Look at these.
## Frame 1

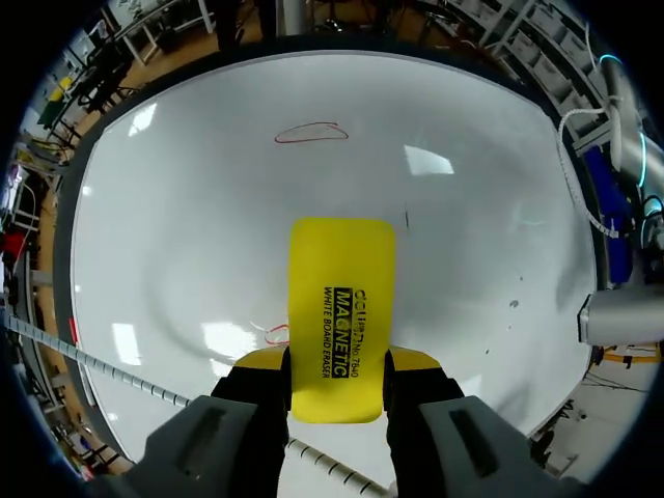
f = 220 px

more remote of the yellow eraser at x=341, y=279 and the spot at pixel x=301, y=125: the spot at pixel x=301, y=125
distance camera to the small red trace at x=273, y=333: 14.7 cm
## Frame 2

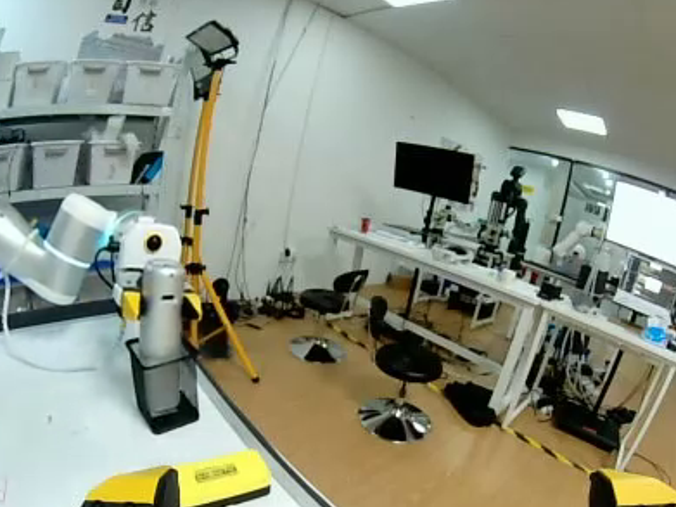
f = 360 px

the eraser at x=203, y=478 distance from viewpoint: 29.0 cm
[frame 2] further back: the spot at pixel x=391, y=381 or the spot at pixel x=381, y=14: the spot at pixel x=381, y=14
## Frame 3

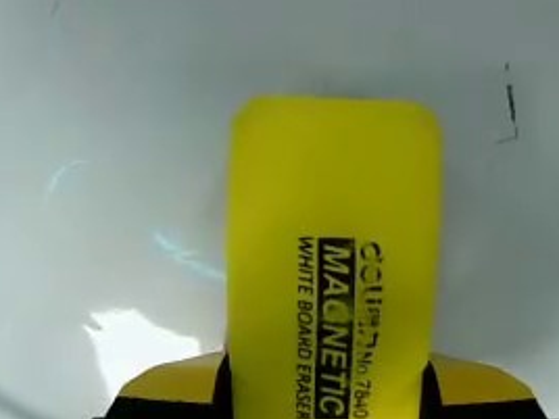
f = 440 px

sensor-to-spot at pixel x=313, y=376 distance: 9.2 cm
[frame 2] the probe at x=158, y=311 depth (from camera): 36.1 cm
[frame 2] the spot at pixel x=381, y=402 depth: 176.2 cm
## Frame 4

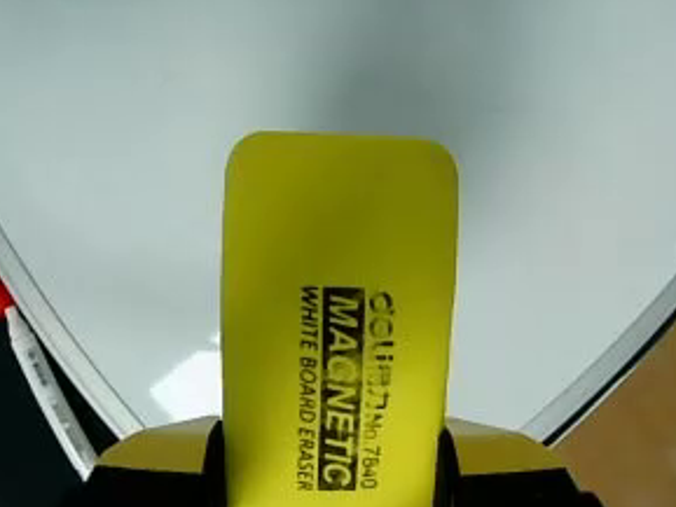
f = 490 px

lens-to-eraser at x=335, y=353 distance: 9.0 cm
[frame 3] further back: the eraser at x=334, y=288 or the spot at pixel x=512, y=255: the spot at pixel x=512, y=255
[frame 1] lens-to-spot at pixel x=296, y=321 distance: 9.0 cm
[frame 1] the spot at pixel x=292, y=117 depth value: 17.1 cm
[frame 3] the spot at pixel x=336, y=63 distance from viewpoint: 12.5 cm
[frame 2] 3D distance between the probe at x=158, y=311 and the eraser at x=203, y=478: 18.0 cm
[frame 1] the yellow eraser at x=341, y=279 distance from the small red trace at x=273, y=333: 8.8 cm
